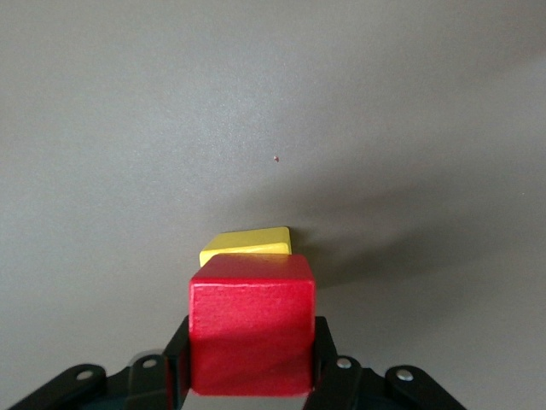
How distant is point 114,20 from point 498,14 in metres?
0.240

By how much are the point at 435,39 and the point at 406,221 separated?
0.381 ft

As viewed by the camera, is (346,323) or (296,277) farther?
(346,323)

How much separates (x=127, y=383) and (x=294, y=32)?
0.671 ft

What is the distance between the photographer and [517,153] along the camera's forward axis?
21.3 centimetres

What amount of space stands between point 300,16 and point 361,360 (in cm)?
23.5

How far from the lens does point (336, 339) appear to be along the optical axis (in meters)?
0.233

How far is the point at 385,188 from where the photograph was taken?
0.218 metres

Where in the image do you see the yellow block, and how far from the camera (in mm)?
[246, 243], 194 mm

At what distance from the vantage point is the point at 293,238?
8.83 inches

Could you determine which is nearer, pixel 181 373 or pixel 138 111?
pixel 181 373

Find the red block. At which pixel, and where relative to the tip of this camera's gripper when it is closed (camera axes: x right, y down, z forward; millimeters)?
(252, 325), offset (1, -16, -32)

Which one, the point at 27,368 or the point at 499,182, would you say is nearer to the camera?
the point at 499,182

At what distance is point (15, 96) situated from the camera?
21.7 cm

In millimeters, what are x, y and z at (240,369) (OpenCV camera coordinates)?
(-14, 65, 134)

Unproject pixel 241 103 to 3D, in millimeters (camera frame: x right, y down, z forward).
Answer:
(-22, -68, 213)

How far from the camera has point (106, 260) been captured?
0.755ft

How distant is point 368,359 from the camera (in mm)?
234

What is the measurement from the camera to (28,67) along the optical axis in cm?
21.4
